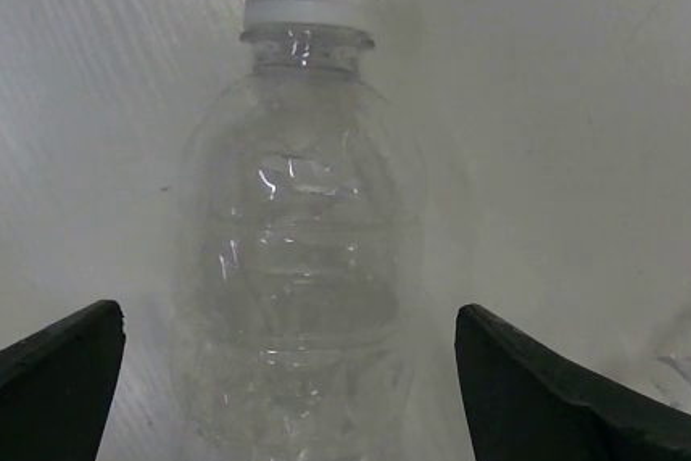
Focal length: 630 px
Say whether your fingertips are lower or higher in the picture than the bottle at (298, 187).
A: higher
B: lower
B
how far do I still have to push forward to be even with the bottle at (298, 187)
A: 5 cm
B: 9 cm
A
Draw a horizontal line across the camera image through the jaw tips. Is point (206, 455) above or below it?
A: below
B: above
A
